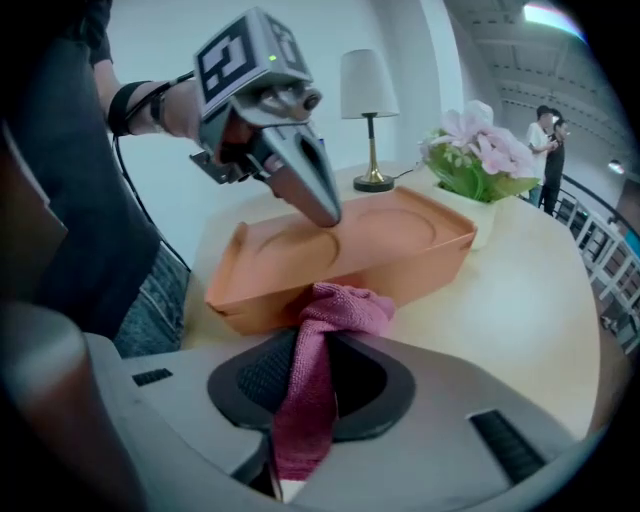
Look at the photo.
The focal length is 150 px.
1. Tell me the distance from the viewpoint to the spot at pixel <378, 260>. A rough figure will do. Answer in a sentence.
The spot at pixel <378, 260> is at a depth of 11 centimeters.
2. please estimate depth for the pink cloth near <345, 305>
A rough figure will do. Answer in a sentence.
The z-distance from the camera to the pink cloth near <345, 305> is 10 centimeters.
3. Q: distance between the pink cloth near <345, 305> and the spot at pixel <378, 260>? A rough figure will do. Answer in a sentence.
Taking depth into account, the pink cloth near <345, 305> and the spot at pixel <378, 260> are 4 centimeters apart.
4. Let me know the depth of the spot at pixel <282, 293>. A rough figure will do. Answer in a sentence.
The photo places the spot at pixel <282, 293> at a depth of 10 centimeters.
